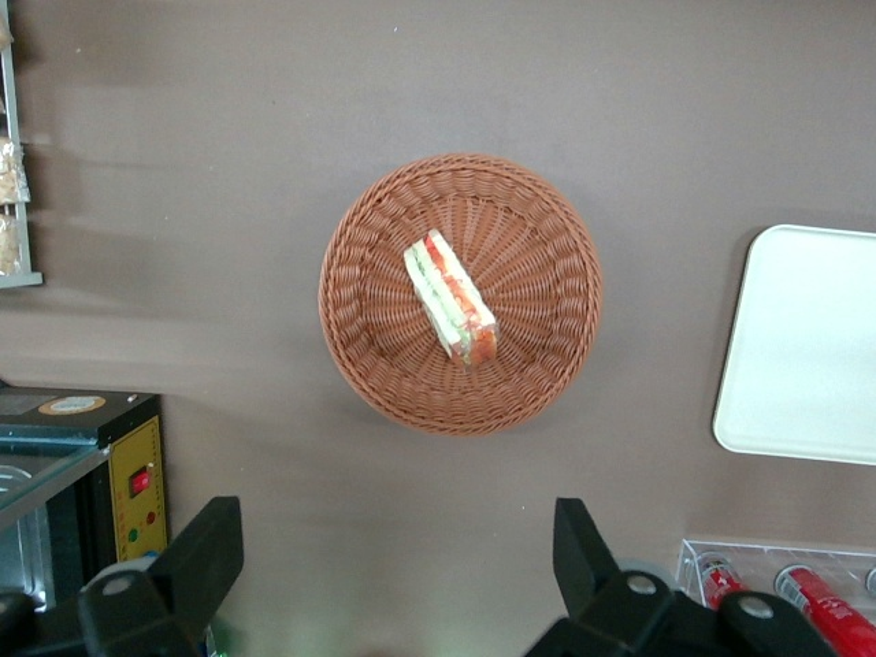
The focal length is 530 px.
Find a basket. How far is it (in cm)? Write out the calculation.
Location: (371, 356)
Edge pixels: (319, 295), (601, 295)
Size in the image = 601 - 319 = 282 px
Physical size ≈ 29.3 cm
Depth = focal length × physical size / size in the image = 530 × 29.3 / 282 = 55.1 cm
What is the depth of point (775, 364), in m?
0.61
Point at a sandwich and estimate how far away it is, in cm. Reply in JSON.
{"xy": [451, 296], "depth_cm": 50.7}
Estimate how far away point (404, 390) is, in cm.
59.8
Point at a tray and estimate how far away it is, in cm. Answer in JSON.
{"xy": [808, 344], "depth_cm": 60.4}
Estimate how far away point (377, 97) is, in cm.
56.5
